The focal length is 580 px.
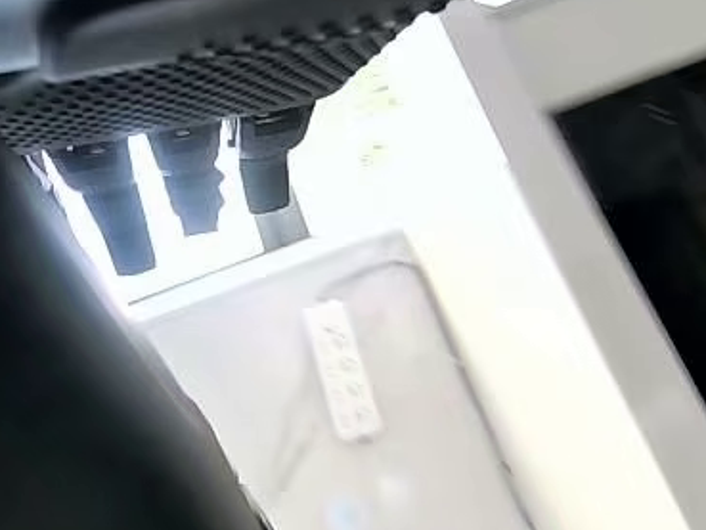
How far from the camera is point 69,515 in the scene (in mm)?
57

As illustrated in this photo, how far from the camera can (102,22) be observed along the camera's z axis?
5.6 cm

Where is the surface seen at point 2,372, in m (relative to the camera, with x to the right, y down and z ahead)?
(-0.033, 0.010, 0.050)

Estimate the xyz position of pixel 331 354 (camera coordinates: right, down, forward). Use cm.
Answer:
(-3.2, 12.3, 80.8)

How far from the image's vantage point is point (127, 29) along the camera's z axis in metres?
0.057

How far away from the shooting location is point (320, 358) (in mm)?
801

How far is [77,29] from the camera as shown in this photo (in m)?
0.056

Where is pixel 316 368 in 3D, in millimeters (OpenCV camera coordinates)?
(-52, 140, 794)

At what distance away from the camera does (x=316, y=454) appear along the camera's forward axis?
75.9 centimetres

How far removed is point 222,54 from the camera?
0.069 metres

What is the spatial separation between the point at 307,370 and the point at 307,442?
0.092 metres

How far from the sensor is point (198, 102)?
0.084 metres

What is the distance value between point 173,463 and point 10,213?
3.5cm

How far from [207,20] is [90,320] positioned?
0.116 ft

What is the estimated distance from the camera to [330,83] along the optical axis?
0.086 meters
